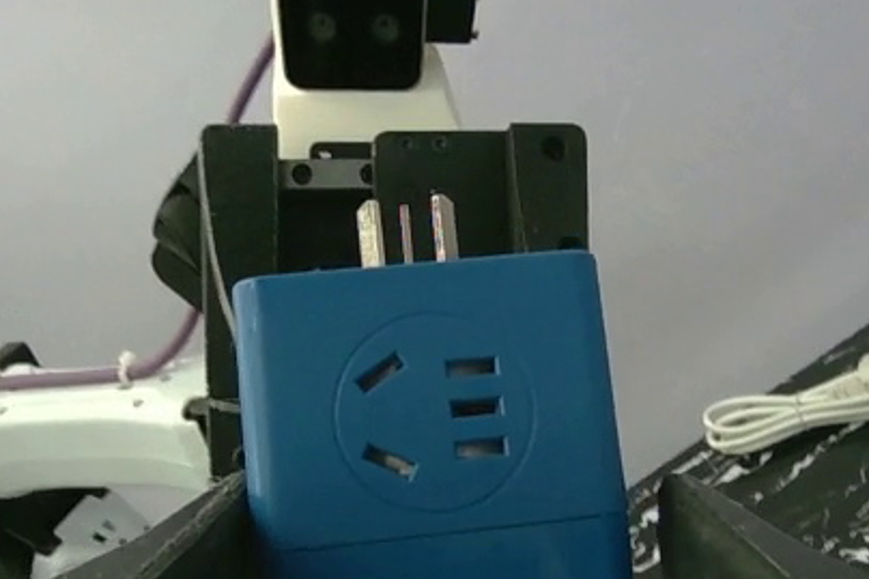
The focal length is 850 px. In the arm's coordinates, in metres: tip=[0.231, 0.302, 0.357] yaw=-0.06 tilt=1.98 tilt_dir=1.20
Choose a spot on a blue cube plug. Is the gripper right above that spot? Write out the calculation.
Blue cube plug: at (431, 448)
Going straight down, the gripper lands: below the picture
Error right in the picture ≈ 0.006 m
Error up in the picture ≈ -0.017 m (as if seen from straight overhead; perspective puts the point's pixel above the landing spot)
Picture right, in the arm's axes = (cos(yaw), sin(yaw)) = (cos(-0.06), sin(-0.06)) = (0.998, -0.060)
Picture up, in the arm's axes = (-sin(yaw), cos(yaw)) = (0.060, 0.998)
Move = error right × picture right + error up × picture up = 0.006 × (0.998, -0.060) + (-0.017) × (0.060, 0.998) = (0.005, -0.017) m
Target = tip + move = (0.231, 0.302) + (0.005, -0.017) = (0.236, 0.285) m
Length of the move = √(0.005² + (-0.017)²) = 0.018 m
Lined up (within 0.02 m)? 0.018 < 0.02, so yes
